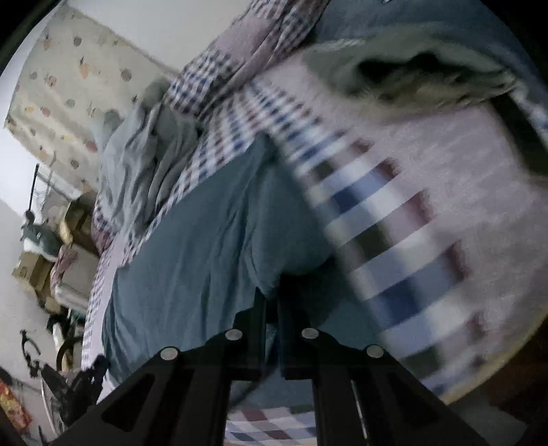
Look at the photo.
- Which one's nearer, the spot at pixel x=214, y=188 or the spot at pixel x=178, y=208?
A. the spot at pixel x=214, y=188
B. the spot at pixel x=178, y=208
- A
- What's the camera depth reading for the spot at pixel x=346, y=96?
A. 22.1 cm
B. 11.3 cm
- A
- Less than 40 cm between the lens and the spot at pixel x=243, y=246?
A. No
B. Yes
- B
